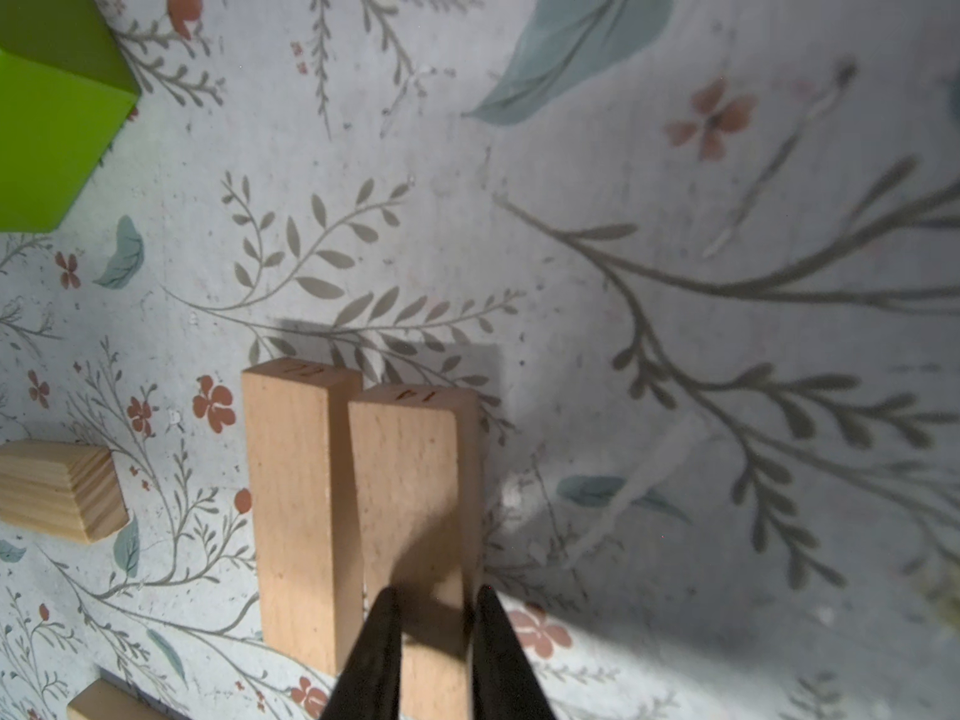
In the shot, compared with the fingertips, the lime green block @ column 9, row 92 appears higher.
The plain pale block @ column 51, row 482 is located 5.6 in from the end effector's fingertips.
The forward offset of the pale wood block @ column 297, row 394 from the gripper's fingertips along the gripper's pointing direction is 0.8 in.
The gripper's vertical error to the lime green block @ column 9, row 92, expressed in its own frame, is 3.8 in up.
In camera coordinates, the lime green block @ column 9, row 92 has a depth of 3.6 in.
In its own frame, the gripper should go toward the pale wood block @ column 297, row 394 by 1.2 in to the left and 1.6 in up.
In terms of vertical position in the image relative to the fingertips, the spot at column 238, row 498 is further up.
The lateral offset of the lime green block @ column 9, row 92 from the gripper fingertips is 3.6 in to the left.
